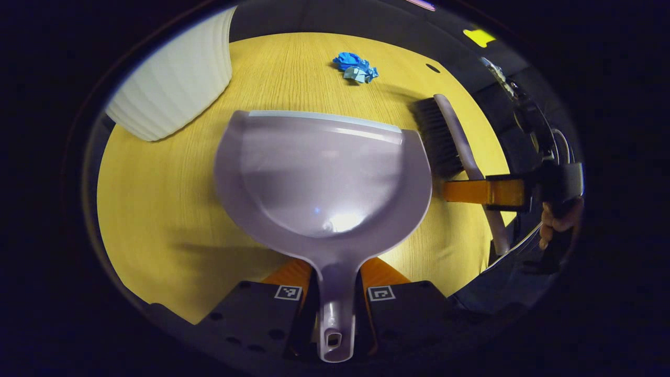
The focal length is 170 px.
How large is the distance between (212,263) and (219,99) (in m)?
0.233

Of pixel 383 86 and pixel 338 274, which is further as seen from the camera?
pixel 383 86

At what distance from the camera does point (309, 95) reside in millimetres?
183

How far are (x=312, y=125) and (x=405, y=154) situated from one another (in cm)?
10.7

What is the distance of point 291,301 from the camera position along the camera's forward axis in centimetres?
6.2

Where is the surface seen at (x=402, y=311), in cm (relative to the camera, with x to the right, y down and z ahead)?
(3.0, 6.0, 5.1)

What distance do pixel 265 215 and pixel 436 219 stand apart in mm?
202

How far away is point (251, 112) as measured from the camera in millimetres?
146

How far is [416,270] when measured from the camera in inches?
6.72

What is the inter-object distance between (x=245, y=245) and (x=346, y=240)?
0.096 meters

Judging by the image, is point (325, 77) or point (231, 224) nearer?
point (231, 224)

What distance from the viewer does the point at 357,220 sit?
15.3 cm

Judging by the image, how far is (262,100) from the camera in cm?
16.9

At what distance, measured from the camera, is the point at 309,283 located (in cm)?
8.7

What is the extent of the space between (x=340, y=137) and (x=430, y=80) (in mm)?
340

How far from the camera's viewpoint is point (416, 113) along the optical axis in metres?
0.216

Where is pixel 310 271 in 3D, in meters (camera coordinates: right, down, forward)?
(-0.016, 0.062, 0.102)

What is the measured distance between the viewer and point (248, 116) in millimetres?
145

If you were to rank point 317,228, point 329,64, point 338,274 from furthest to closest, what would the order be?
point 329,64 → point 317,228 → point 338,274

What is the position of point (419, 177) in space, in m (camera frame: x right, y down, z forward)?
(0.086, -0.016, 0.154)

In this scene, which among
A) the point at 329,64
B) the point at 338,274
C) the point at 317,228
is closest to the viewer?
the point at 338,274

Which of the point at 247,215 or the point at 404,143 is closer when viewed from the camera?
the point at 247,215

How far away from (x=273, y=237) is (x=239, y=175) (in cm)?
7.5
